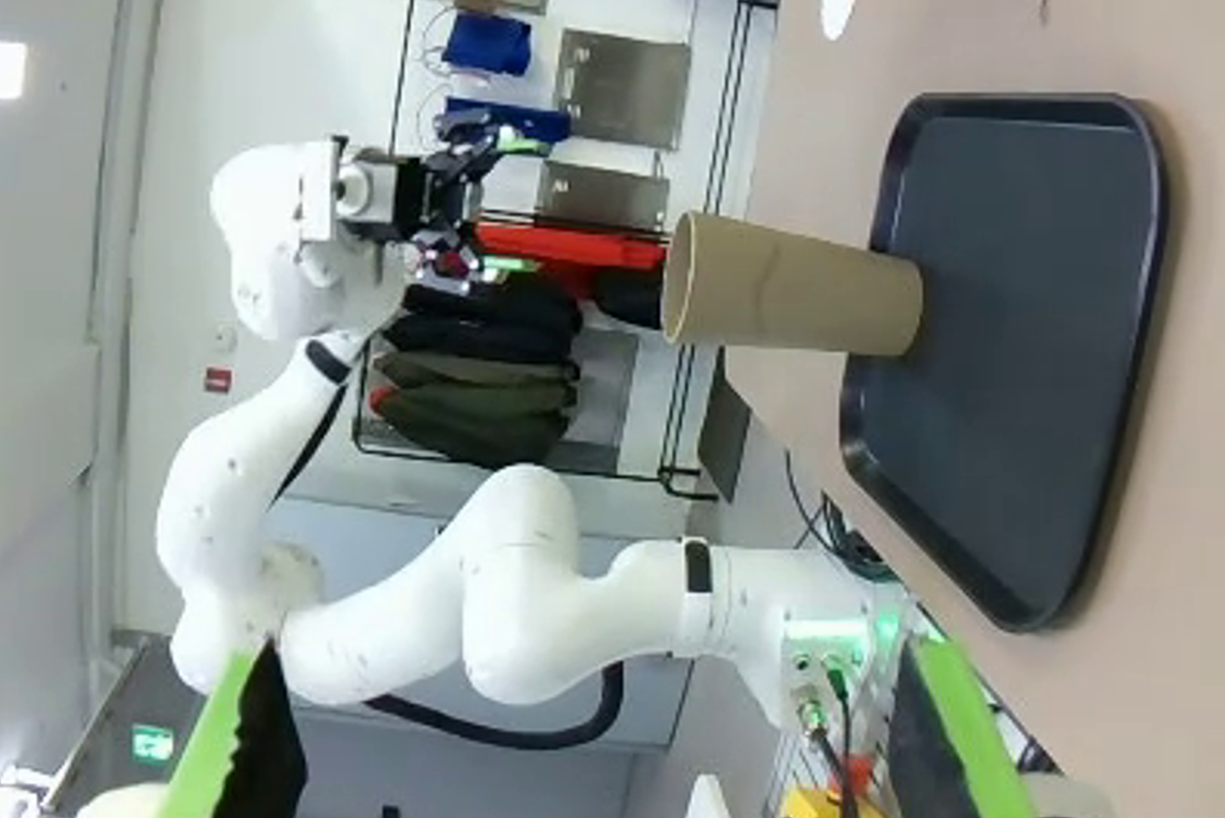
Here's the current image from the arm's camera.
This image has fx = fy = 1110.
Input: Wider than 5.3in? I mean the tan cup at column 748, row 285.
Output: no
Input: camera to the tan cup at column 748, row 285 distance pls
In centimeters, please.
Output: Approximately 66.9cm.
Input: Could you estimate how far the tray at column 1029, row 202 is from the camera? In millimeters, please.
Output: Estimated at 567mm.
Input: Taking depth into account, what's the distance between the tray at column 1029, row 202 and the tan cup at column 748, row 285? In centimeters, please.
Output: Around 17.9cm.
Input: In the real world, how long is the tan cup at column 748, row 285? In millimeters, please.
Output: It's 170mm long.
